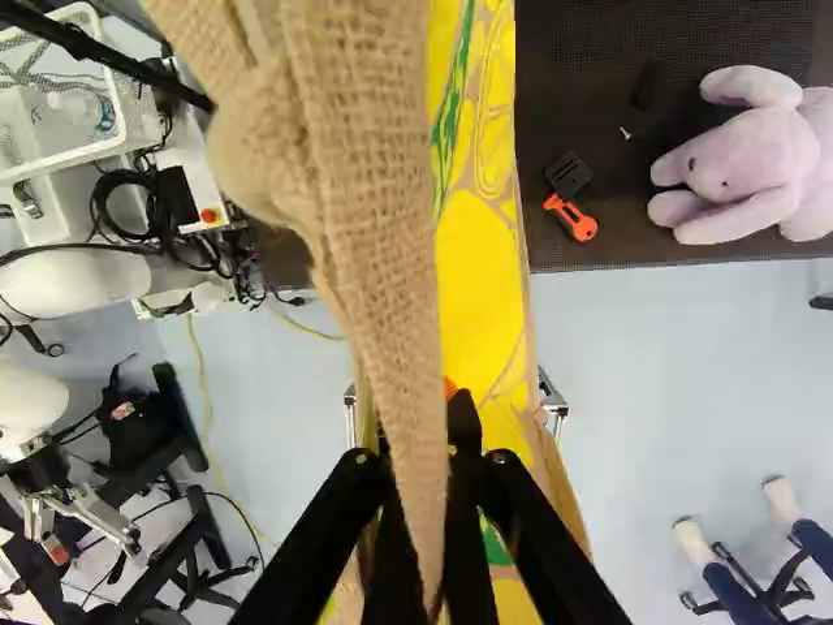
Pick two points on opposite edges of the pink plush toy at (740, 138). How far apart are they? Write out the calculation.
Actual size ~ 21.8 cm
Opposite edges: (740, 67), (740, 237)
Size in the image = 237 - 67 = 170 px
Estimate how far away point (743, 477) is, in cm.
131.7
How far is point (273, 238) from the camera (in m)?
0.576
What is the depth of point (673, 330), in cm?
117.2
